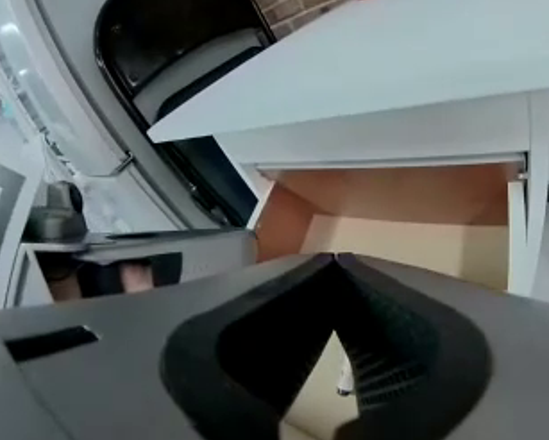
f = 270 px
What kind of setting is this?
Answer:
It is an indoor space with white furniture and a black chair near a brick surface.
Is the distance from the camera to the black chair at (179, 43) greater than the distance to point (447, 161)? Answer yes or no.
Answer:
Yes.
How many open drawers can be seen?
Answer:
There is one open drawer.
does point (213, 68) exceed 40 centimeters in distance from the camera
Answer yes or no.
Answer:
Yes.
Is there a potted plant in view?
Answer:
No, there isn't.
Say which is more distant from the camera: point (514, 120) or point (211, 45).
Answer:
Point (211, 45).
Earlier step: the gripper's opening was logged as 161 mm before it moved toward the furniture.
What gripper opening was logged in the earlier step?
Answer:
161 mm
